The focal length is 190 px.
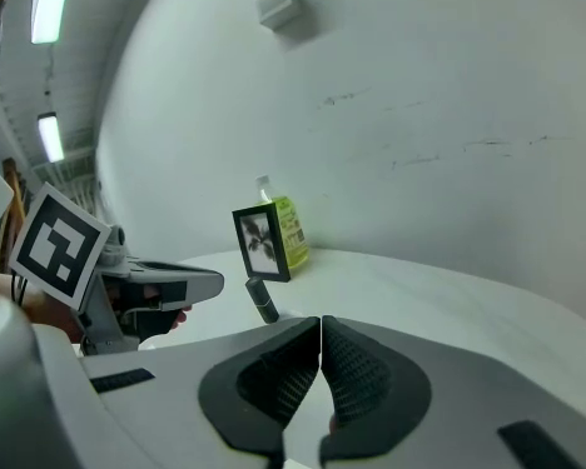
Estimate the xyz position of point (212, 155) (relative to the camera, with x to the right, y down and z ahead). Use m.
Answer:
(-0.268, -0.251, 0.574)

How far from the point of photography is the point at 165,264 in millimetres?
210

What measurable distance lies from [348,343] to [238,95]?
22.45 inches

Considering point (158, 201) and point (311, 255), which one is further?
point (158, 201)

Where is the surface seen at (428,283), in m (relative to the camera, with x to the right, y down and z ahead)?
(0.197, 0.076, 0.233)

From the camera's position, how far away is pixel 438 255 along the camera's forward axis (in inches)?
12.42

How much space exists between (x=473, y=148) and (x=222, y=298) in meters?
0.553

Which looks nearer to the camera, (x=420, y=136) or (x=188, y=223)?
(x=420, y=136)

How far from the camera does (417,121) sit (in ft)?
0.826

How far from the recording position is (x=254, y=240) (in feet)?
1.290

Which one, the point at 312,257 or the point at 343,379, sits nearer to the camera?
the point at 343,379

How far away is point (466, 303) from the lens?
0.567 ft

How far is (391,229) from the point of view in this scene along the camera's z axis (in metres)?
0.355

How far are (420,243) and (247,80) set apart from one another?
1.844ft

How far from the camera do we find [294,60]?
0.316m

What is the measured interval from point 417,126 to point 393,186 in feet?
0.393

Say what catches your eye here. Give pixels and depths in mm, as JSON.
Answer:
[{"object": "dark tube", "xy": [259, 300], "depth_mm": 259}]

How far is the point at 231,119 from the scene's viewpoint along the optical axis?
1.554 ft
